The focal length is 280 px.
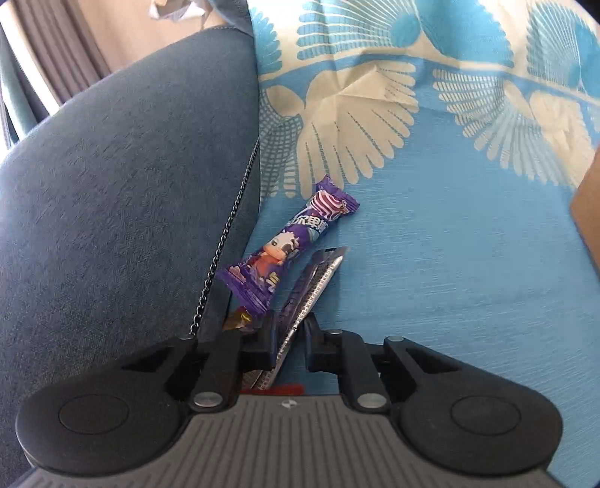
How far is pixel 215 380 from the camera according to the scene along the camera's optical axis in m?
0.068

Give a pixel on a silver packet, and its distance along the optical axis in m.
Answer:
[319, 285], 0.149 m

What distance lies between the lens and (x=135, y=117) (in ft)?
0.425

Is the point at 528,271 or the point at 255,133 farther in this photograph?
the point at 255,133

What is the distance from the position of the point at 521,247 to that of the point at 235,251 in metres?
0.222

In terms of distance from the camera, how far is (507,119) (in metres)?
0.218

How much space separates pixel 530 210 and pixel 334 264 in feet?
0.615

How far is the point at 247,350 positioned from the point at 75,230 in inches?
3.31

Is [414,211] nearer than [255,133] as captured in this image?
Yes

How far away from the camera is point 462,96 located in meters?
0.228

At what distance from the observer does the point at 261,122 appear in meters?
0.276

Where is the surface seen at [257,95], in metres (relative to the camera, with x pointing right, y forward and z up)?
(-0.037, 0.270, 0.170)

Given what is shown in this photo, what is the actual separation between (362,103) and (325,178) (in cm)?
8.3

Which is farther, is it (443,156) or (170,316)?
(443,156)

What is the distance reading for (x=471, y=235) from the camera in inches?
6.96

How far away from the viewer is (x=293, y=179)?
22.5cm

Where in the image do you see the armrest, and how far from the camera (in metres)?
(124, 180), 0.113 metres

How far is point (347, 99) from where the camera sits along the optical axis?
0.223 meters

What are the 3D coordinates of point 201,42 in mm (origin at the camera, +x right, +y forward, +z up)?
(-98, 231, 228)
